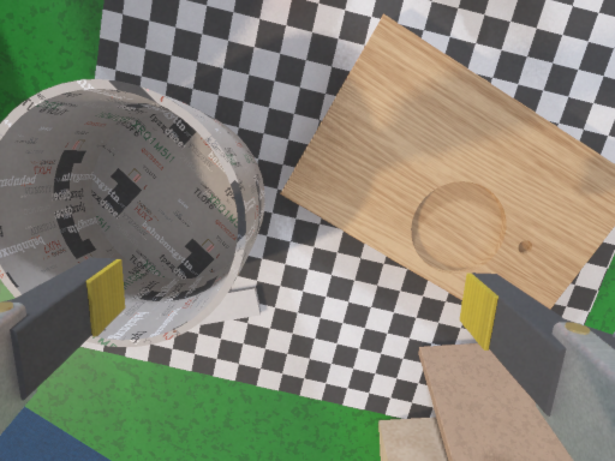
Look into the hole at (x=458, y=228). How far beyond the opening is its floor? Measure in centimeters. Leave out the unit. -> 0.5
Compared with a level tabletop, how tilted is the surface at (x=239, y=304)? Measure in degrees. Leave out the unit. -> 0
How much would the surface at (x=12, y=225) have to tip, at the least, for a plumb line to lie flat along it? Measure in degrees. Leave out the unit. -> 1
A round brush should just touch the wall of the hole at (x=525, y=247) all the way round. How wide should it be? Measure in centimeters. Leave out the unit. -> 0.8
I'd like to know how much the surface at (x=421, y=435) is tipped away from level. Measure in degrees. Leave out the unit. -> 90
